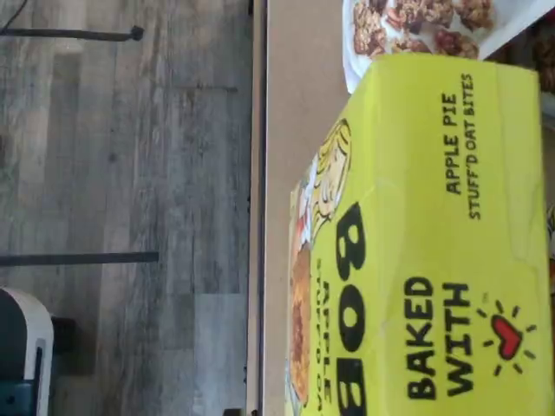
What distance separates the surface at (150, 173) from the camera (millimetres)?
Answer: 1024
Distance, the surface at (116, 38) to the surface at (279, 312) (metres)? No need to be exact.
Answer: 0.98
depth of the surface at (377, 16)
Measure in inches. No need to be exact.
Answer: 10
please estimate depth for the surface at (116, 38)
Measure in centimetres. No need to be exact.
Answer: 108
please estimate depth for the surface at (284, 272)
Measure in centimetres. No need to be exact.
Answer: 28
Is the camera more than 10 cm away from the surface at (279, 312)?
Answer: Yep
